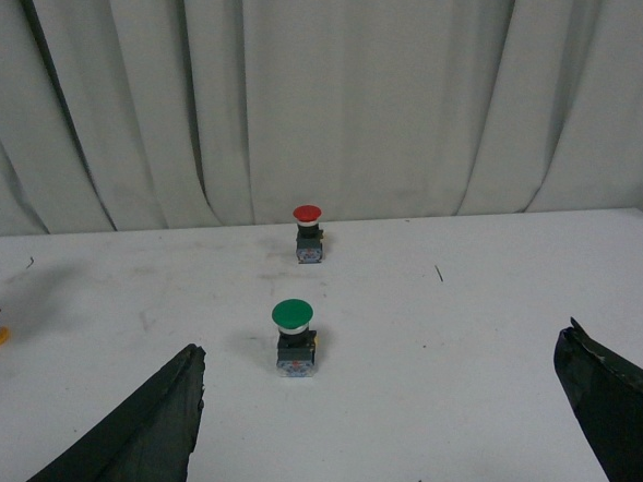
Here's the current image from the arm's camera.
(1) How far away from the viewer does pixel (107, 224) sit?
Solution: 27.6 in.
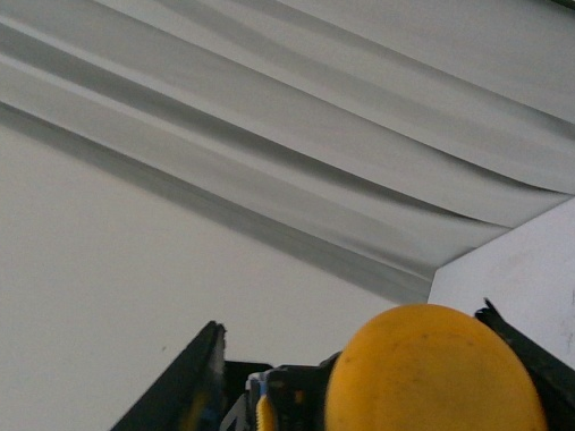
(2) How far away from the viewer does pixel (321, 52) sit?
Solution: 17.7 in.
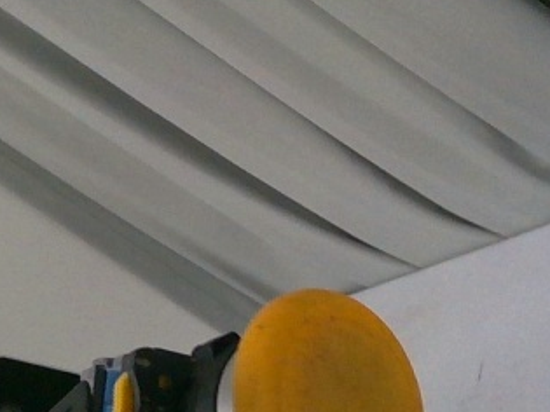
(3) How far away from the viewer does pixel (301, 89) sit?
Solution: 22.0 in.
